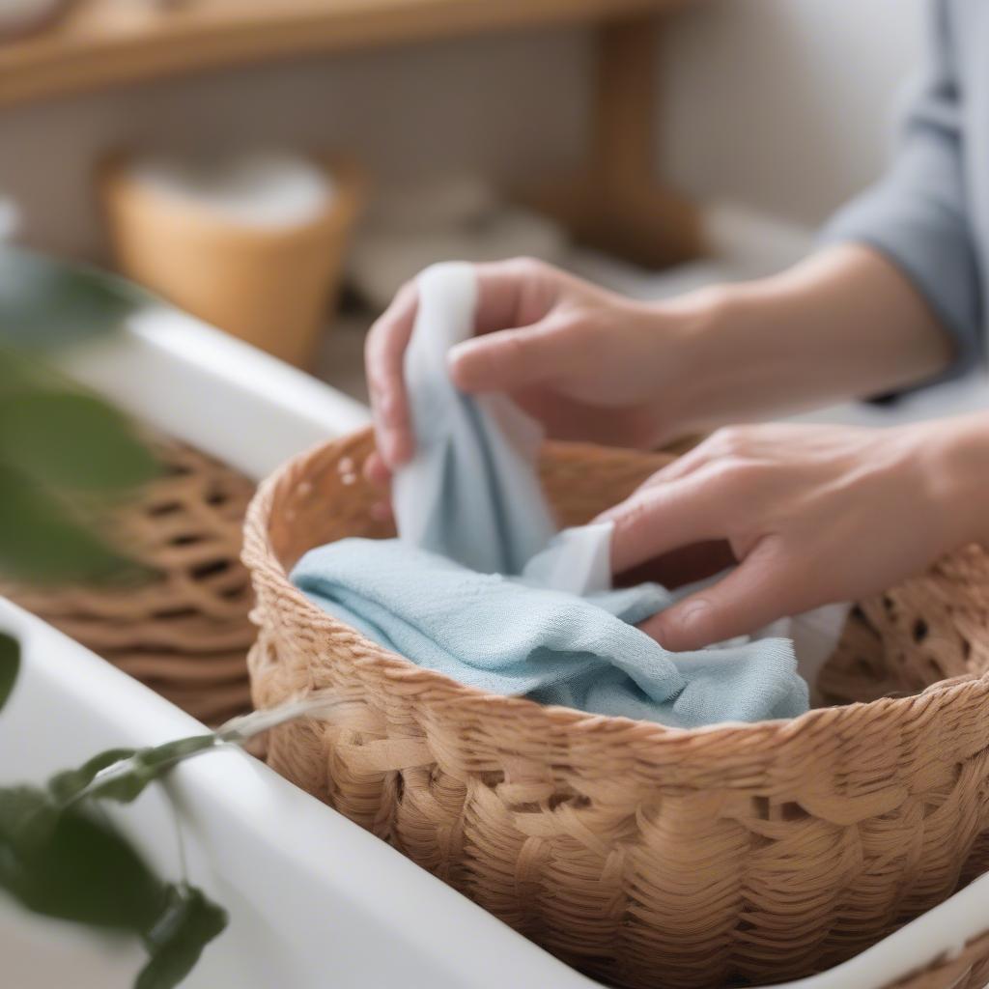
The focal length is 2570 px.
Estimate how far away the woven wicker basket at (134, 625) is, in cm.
99.7
